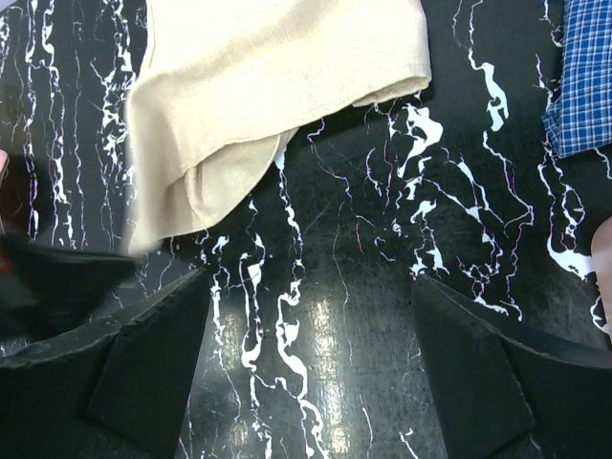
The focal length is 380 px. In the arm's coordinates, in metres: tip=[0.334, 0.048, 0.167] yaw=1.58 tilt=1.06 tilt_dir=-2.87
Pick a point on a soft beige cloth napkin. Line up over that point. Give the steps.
Soft beige cloth napkin: pixel (239, 72)
Spot straight below the gripper: (393, 282)
Offset right in the image: about -0.124 m
Offset up in the image: about 0.190 m
Image right, in the arm's axes = (cos(yaw), sin(yaw)) = (cos(1.58), sin(1.58)) = (-0.009, 1.000)
Image up, in the arm's axes = (-sin(yaw), cos(yaw)) = (-1.000, -0.009)
Move = offset right * image right + offset up * image up = -0.124 * (-0.009, 1.000) + 0.190 * (-1.000, -0.009) = (-0.189, -0.126) m
Target = tip + move = (0.334, 0.048) + (-0.189, -0.126) = (0.145, -0.078) m
Distance to move = sqrt((-0.189)^2 + (-0.126)^2) = 0.227 m
Already lined up (within 0.02 m)? 0.227 >= 0.02, so no
